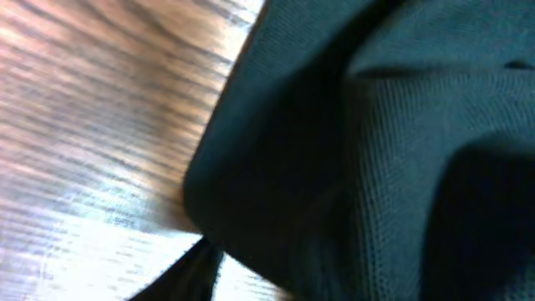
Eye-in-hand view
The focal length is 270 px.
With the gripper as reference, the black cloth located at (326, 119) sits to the right.
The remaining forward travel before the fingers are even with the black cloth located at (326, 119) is 1.9 cm.
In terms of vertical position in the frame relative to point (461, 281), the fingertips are further up.
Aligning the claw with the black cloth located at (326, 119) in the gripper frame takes 2.1 cm right and 4.1 cm up.
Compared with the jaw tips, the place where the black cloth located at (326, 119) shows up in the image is higher.
